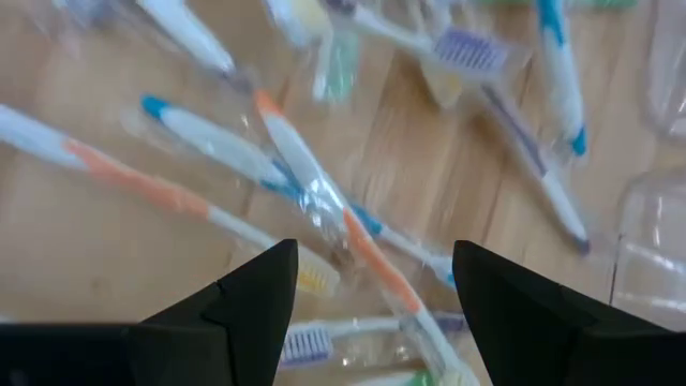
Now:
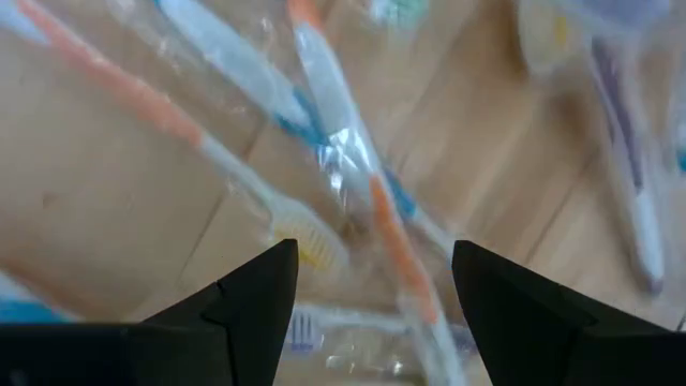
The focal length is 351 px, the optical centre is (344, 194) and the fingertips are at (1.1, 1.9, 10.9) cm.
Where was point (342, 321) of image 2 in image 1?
[345, 328]
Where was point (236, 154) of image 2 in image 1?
[237, 216]
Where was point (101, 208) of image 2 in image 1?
[139, 282]
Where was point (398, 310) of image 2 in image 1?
[387, 310]
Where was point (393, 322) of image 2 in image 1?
[386, 321]
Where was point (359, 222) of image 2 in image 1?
[341, 247]
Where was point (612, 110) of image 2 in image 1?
[507, 121]
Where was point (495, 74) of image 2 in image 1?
[417, 114]
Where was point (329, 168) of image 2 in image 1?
[309, 211]
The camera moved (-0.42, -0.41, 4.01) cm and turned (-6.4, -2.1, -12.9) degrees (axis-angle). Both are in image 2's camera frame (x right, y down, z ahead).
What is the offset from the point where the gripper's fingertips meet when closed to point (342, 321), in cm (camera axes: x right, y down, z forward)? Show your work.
In image 1: (345, 328)
Lens distortion: small
Corrected for the turn = (345, 328) rotated by (6.4, 2.1, 12.9) degrees = (333, 283)
Shift in y = 283 - 321 = -38 px
Pixels from centre = 283 - 194 = 89 px
Depth = (focal length × move down - pixels from centre × move ahead) / shift = (351 × (-0.41) - 89 × 4.01) / (-38) = (-143.91 - 356.89) / (-38) = -500.8 / (-38) = 13.2 cm
Right of the camera = (x - centre x) × depth / focal length = (342 - 344) × 13.2 / 351 = -0.1 cm
Down from the camera = (y - centre y) × depth / focal length = (321 - 194) × 13.2 / 351 = 4.8 cm
From the fingertips = (right, down, depth) - fingertips = (-0.1, 4.8, 13.2) - (1.1, 1.9, 10.9) = (-1.2, 2.9, 2.3) cm
If I closed now, would that point be between the fingertips? no
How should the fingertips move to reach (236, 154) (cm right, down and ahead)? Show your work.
In image 1: (237, 216)
Lens distortion: small
Corrected for the turn = (237, 216) rotated by (6.4, 2.1, 12.9) degrees = (253, 154)
Shift in x = 253 - 236 = 17 px
Pixels from centre = 253 - 344 = -91 px
Depth = (focal length × move right - pixels from centre × move ahead) / shift = (351 × (-0.42) - (-91) × 4.01) / 17 = (-147.42 - (-364.91)) / 17 = 217.49 / 17 = 12.8 cm
Right of the camera = (x - centre x) × depth / focal length = (236 - 344) × 12.8 / 351 = -3.9 cm
Down from the camera = (y - centre y) × depth / focal length = (154 - 194) × 12.8 / 351 = -1.5 cm
From the fingertips = (right, down, depth) - fingertips = (-3.9, -1.5, 12.8) - (1.1, 1.9, 10.9) = (-5.0, -3.4, 1.9) cm
If I closed now, would that point be between the fingertips? no
